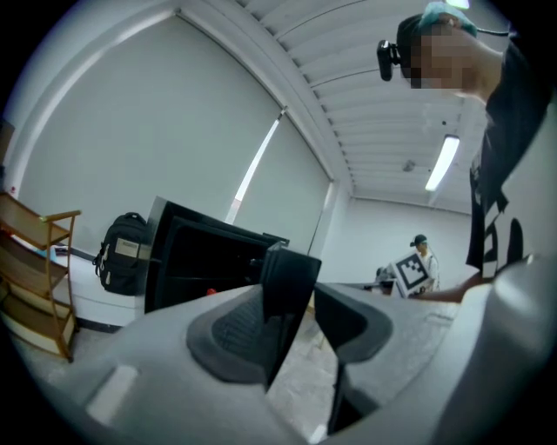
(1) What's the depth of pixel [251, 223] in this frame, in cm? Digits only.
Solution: 129.0
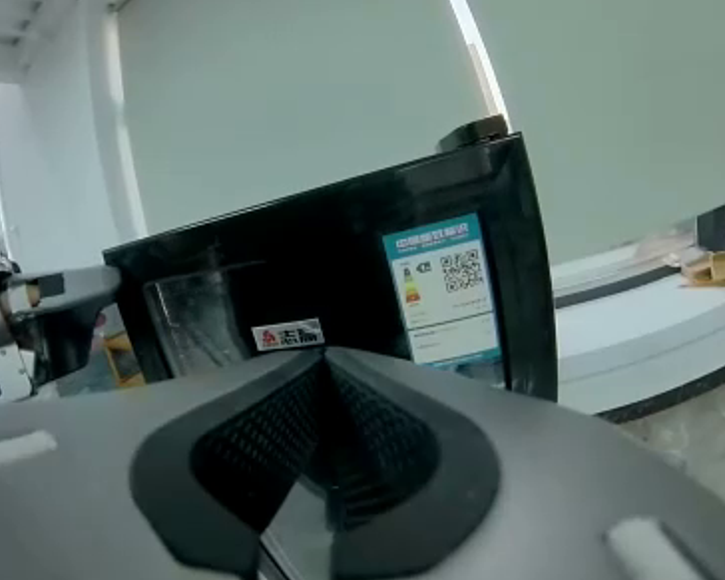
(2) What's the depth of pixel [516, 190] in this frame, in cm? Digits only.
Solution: 17.0
